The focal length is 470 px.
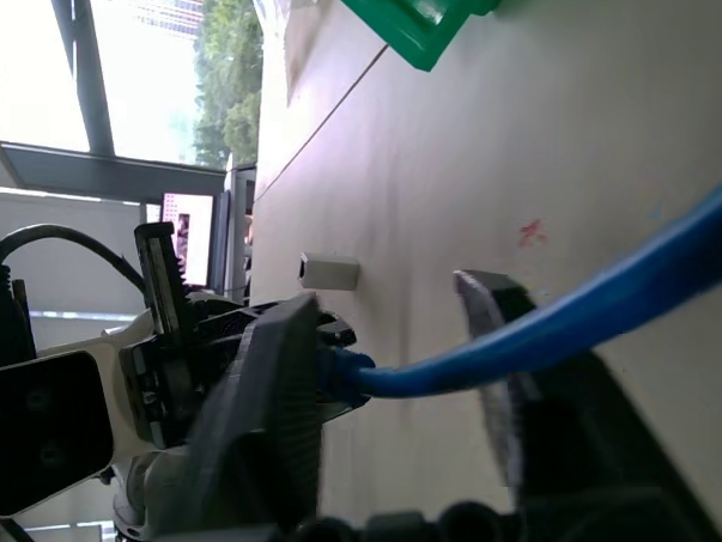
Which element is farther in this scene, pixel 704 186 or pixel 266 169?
pixel 266 169

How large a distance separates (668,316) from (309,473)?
3.78 inches

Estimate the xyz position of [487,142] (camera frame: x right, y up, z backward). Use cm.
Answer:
(5.1, 5.2, -19.3)

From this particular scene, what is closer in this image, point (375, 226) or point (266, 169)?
point (375, 226)

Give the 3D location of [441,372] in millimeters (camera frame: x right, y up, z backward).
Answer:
(13, -16, -76)

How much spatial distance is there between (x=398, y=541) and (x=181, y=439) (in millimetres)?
125

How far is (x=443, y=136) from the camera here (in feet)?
0.735

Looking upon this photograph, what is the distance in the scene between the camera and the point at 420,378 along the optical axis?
8.0 cm

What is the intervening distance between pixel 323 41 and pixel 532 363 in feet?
1.433

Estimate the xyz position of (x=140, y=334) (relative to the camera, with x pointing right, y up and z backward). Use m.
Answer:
(-0.085, -0.024, -0.178)

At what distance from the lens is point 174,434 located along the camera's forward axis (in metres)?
0.164

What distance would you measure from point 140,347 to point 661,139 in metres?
0.171

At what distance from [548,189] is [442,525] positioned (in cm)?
12.7

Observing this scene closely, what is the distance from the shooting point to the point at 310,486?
76mm

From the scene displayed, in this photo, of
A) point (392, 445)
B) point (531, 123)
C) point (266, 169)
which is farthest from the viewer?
point (266, 169)

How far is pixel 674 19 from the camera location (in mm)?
129

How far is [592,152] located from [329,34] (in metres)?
0.344

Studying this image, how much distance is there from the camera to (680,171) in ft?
0.398

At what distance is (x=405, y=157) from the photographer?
0.255m

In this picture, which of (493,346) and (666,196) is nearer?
(493,346)

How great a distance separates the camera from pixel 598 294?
6.3cm

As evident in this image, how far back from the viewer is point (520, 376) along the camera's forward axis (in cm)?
7.2

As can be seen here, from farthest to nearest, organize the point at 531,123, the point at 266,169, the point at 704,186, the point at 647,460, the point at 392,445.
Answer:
the point at 266,169, the point at 392,445, the point at 531,123, the point at 704,186, the point at 647,460
